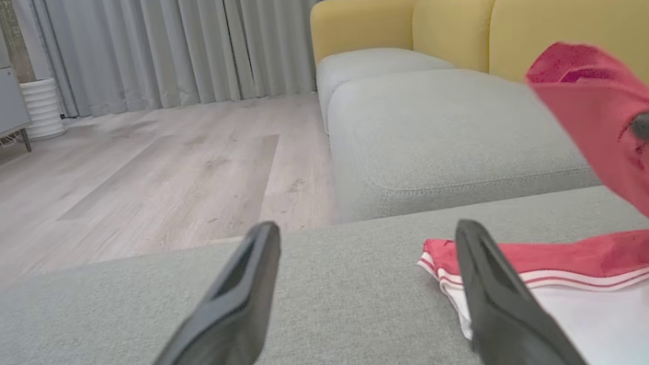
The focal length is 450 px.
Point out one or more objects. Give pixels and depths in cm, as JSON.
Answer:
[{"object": "garment", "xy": [631, 327], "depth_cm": 21.6}]

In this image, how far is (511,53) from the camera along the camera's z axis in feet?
4.641

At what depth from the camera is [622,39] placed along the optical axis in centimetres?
87.1

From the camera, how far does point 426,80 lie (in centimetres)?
129.9

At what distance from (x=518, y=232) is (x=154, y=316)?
0.986ft

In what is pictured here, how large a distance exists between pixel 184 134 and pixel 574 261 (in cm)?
261.4

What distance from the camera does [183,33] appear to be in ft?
11.592

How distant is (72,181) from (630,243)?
2176mm

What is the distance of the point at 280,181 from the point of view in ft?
5.628

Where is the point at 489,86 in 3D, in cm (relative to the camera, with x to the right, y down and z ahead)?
(42.6, -24.9, 114.1)

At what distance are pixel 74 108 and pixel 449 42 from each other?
3.013 metres

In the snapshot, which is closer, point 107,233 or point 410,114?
point 410,114

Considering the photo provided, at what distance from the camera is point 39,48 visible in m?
3.497

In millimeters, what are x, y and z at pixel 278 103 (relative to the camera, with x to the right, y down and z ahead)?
(-331, -570, 3313)

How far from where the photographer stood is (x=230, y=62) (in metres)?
3.607

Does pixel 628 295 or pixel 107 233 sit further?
pixel 107 233

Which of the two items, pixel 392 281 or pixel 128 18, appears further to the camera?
pixel 128 18

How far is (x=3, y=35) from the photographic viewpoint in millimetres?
3000
